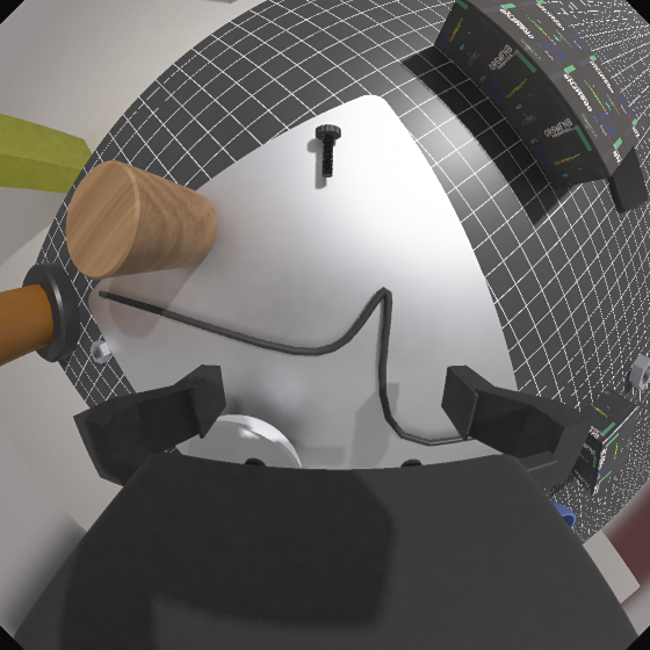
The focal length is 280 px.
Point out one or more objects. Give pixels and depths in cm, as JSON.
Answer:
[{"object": "nut", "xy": [103, 349], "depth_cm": 16.5}, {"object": "cylinder", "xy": [136, 223], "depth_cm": 7.8}, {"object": "box", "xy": [604, 440], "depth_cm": 12.8}, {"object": "bolt", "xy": [327, 137], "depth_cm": 12.5}, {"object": "bowl", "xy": [244, 442], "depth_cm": 17.8}]

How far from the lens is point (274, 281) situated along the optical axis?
0.155 metres

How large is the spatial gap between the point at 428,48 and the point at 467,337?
20.4 centimetres

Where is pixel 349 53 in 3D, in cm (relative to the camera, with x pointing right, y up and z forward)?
(1.6, 17.5, 11.6)

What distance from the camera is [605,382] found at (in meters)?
0.162

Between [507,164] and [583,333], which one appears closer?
[507,164]

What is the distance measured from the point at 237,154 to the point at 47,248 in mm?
207

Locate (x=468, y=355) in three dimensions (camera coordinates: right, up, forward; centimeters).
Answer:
(9.2, -2.0, 16.0)

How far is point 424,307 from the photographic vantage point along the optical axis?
0.154 metres

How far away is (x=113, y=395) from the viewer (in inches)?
7.18

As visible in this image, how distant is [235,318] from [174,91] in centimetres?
17.4

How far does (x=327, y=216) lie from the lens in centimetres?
14.5

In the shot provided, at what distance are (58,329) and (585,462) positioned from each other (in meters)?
0.488

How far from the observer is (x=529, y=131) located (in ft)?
0.365

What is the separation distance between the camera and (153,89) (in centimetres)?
12.2

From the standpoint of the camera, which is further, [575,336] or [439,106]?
[575,336]

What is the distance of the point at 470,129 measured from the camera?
4.94 inches
